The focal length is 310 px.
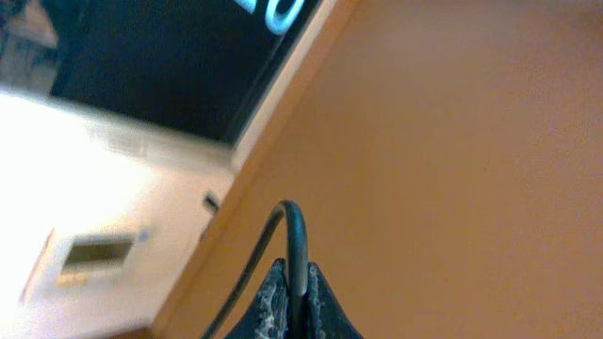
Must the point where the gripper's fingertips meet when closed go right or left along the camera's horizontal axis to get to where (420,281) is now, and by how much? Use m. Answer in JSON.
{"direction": "right", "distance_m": 0.143}

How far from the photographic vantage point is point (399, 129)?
40.3 centimetres

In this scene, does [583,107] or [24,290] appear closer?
[583,107]

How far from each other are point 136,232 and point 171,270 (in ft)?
0.464

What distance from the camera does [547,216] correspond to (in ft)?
0.988

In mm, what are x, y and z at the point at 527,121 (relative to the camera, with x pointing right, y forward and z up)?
(244, 324, 50)

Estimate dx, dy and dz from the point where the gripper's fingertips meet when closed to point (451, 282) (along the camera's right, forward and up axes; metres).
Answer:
(0.171, 0.244, -0.094)

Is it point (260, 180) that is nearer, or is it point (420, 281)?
point (420, 281)

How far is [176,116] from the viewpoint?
1.561 ft

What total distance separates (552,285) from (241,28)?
49.0 cm

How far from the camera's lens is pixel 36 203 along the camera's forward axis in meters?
0.352

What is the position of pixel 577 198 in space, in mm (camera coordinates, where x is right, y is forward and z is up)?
(267, 291, -29)

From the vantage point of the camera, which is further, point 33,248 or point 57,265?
point 57,265

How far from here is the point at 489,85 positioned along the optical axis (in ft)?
1.148

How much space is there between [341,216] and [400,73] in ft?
0.693

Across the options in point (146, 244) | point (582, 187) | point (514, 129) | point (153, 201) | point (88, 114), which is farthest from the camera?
point (146, 244)

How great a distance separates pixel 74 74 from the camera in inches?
14.08

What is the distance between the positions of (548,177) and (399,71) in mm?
213

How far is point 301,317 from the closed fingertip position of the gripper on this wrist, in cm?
2.3

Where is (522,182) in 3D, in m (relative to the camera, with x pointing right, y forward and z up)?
(0.234, 0.317, -0.015)

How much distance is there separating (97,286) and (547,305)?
58.4cm

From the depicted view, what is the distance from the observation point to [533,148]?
1.039ft

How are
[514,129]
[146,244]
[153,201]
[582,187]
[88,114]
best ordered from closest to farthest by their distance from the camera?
[582,187] < [514,129] < [88,114] < [153,201] < [146,244]

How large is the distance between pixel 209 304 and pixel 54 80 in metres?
0.416

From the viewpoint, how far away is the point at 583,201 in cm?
28.8

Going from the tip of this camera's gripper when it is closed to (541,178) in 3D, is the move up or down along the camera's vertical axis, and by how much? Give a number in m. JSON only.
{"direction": "up", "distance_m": 0.024}

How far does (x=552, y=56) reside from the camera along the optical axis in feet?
1.049
